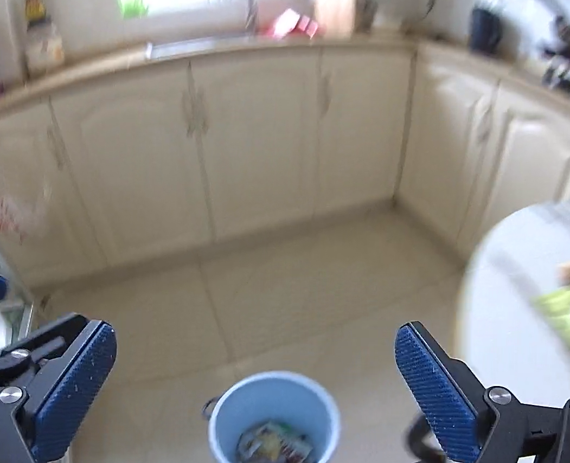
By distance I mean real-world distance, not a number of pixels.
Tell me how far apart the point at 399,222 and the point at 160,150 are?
1.09 meters

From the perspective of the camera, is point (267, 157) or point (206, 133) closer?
point (206, 133)

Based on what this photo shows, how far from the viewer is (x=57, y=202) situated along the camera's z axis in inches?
35.40

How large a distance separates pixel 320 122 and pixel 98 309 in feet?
3.43

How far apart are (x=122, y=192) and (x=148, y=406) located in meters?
0.67

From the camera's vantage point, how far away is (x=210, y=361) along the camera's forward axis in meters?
0.93

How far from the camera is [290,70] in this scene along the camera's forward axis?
39.03 inches

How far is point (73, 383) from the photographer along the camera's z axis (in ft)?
0.23

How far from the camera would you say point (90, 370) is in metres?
0.08

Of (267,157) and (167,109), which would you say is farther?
(267,157)

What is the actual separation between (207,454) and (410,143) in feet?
4.44

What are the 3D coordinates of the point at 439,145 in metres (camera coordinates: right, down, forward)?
(0.608, -0.332, 1.183)

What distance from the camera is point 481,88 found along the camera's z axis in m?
0.91

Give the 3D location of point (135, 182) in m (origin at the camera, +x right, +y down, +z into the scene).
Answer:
(-0.477, -0.156, 0.990)

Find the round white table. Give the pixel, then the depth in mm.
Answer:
(523, 269), 252 mm

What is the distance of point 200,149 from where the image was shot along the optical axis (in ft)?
3.36

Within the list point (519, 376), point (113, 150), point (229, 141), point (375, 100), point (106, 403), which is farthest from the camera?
point (375, 100)

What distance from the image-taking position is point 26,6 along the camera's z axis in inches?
31.95
